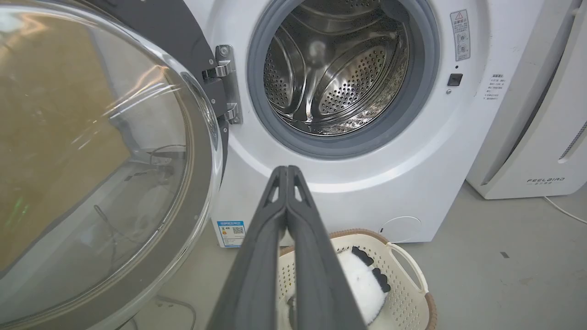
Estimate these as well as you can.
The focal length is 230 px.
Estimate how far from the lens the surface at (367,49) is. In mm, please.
Roughly 683 mm.

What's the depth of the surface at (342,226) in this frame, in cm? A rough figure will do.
Roughly 58 cm.

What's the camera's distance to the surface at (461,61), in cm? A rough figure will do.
Roughly 37 cm.

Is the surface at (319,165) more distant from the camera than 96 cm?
No.

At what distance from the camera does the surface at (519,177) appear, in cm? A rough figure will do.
Roughly 70 cm.

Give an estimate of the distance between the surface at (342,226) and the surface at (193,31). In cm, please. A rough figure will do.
Roughly 52 cm.

